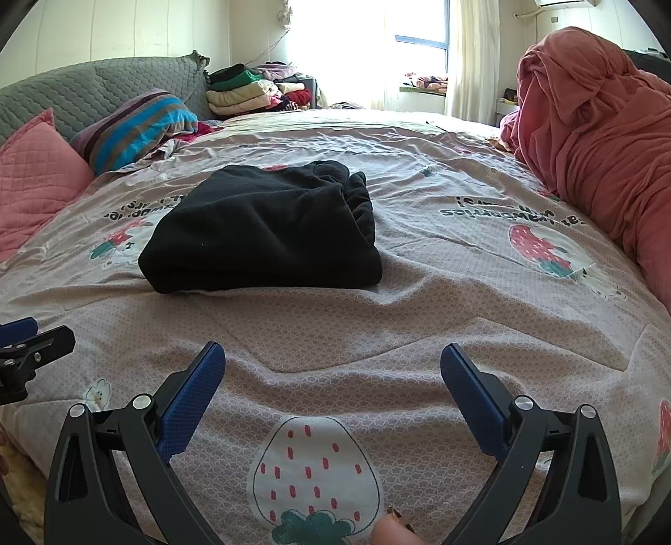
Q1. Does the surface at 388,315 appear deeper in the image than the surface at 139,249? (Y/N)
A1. N

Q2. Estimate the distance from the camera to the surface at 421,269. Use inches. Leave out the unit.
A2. 7.6

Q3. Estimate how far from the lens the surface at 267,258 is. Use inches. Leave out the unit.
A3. 7.2

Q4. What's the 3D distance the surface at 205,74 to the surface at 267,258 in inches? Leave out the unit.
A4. 84.1

